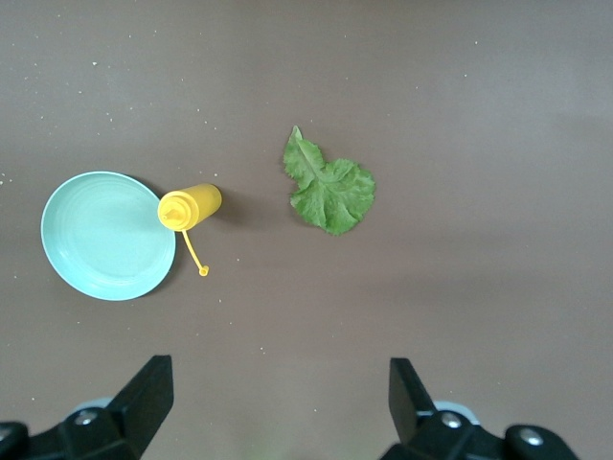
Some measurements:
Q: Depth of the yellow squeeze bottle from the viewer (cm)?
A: 41.8
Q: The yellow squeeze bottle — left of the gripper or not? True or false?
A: True.
